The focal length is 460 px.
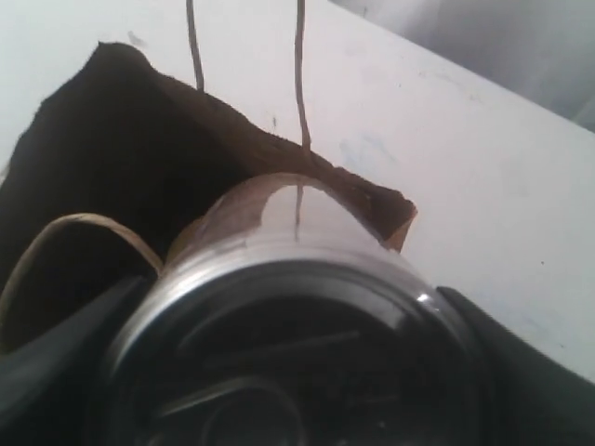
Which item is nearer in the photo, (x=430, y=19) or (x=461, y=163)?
(x=461, y=163)

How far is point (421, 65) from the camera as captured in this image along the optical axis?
0.62 m

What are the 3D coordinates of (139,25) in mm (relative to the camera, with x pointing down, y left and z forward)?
(-259, 226, 672)

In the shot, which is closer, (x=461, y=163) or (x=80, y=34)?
(x=461, y=163)

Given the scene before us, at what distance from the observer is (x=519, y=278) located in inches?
19.07

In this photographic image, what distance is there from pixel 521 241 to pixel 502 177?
8.1 centimetres

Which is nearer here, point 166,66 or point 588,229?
point 588,229

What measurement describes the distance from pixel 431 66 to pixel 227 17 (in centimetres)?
30.2

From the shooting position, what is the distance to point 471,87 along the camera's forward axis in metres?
0.60

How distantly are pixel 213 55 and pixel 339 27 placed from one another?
0.606 feet

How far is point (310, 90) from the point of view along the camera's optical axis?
611 mm

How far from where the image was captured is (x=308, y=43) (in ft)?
2.13

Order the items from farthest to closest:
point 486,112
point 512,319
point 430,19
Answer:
1. point 430,19
2. point 486,112
3. point 512,319

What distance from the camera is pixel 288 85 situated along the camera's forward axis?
2.022 feet

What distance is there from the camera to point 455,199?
1.736 ft

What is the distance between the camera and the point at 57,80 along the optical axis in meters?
0.63

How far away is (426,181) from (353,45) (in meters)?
0.23

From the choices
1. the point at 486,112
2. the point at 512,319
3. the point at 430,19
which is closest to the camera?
the point at 512,319

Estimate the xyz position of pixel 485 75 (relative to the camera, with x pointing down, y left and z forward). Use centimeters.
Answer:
(-19.8, -29.6, 71.8)

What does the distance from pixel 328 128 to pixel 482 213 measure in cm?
20.8

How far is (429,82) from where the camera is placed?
1.993ft

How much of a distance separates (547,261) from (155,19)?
0.60 m

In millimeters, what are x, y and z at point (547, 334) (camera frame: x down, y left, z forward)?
(130, -249, 458)
